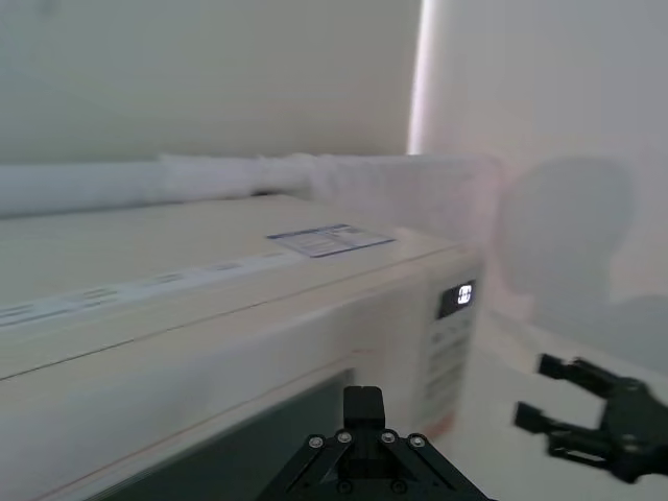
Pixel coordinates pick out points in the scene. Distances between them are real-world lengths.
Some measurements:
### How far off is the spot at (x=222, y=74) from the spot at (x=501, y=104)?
That's roughly 61.6 centimeters.

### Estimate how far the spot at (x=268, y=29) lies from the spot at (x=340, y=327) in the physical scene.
They're about 54.8 centimeters apart.

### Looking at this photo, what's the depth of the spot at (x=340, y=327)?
It's roughly 24.1 centimeters from the lens.

